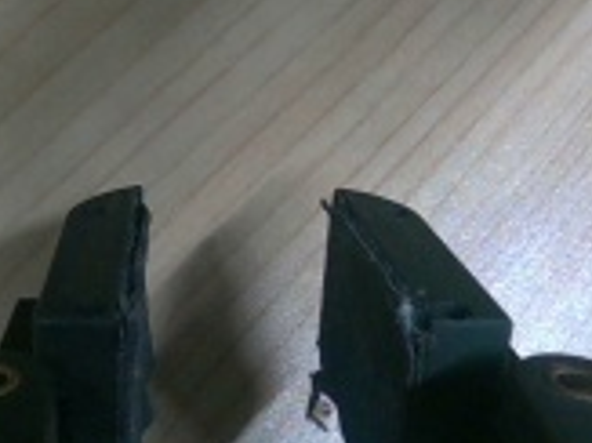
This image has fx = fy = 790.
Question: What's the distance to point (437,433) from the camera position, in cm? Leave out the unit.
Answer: 7.7

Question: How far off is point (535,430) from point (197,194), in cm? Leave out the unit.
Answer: 7.0

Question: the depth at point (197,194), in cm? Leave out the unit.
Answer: 12.6

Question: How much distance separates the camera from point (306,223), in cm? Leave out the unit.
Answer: 13.0

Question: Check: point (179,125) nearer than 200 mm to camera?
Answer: Yes.

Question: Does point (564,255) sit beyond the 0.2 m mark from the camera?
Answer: No.

